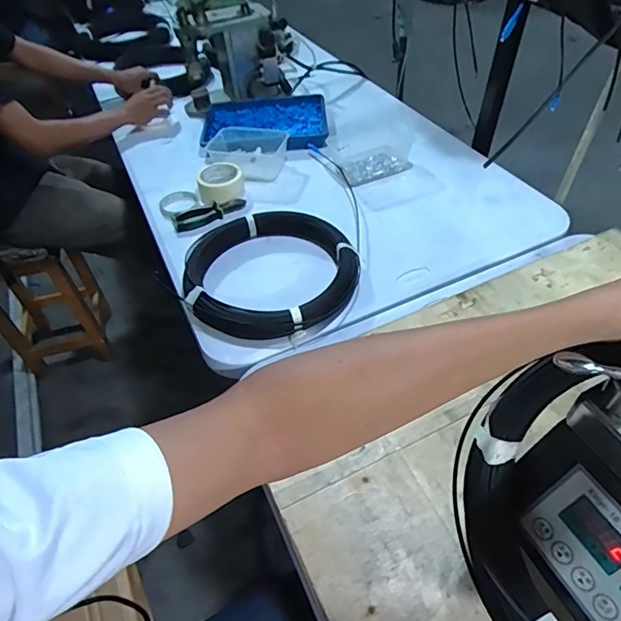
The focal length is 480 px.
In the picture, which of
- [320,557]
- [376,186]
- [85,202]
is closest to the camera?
[320,557]

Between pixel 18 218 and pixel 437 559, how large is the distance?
1256 mm

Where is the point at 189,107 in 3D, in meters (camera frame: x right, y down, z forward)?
(-0.358, -0.602, 1.409)

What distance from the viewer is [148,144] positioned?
1.354m

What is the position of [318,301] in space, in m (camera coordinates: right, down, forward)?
(0.012, -0.014, 0.757)

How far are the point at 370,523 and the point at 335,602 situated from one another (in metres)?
0.089

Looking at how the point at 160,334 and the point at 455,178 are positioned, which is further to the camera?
the point at 160,334

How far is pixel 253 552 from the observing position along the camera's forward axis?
123.3 cm

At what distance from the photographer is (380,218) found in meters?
0.981

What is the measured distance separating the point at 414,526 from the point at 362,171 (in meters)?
0.779

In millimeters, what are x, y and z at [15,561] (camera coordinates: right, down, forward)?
(-127, 109, 206)

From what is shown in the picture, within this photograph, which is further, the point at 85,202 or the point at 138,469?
the point at 85,202

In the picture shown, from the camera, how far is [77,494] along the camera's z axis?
23.5 cm

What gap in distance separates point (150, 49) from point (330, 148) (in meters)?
0.998

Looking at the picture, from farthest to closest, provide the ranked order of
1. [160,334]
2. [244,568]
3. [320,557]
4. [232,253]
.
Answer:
1. [160,334]
2. [244,568]
3. [232,253]
4. [320,557]

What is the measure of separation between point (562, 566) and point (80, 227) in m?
1.387

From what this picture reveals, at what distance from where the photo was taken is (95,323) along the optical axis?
1.719 meters

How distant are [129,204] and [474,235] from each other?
0.983 meters

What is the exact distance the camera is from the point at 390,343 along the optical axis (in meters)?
0.329

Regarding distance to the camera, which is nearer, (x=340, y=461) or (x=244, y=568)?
(x=340, y=461)

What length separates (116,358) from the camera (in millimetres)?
1890

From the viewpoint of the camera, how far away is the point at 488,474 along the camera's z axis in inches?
16.38

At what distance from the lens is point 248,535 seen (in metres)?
1.249
